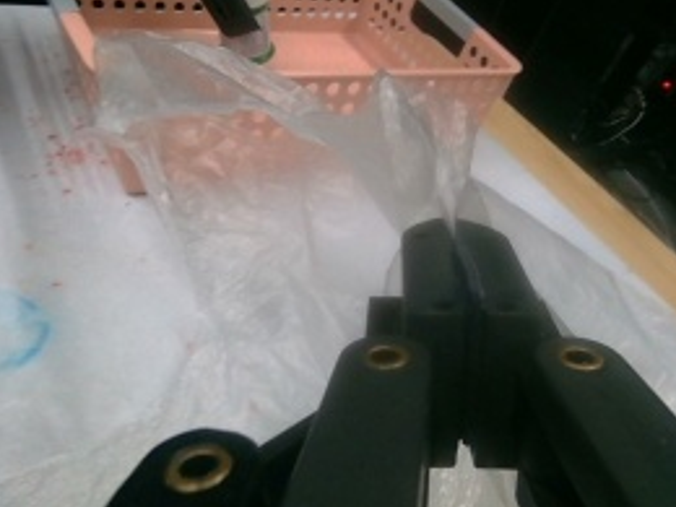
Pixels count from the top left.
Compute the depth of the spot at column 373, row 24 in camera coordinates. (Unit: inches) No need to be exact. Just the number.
21
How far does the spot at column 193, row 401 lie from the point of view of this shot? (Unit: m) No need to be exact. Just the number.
0.26
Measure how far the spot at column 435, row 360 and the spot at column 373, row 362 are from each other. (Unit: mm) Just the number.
12
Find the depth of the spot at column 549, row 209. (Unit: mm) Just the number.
437
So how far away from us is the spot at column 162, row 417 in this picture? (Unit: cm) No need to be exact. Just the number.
26
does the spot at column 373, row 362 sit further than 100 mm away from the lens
no
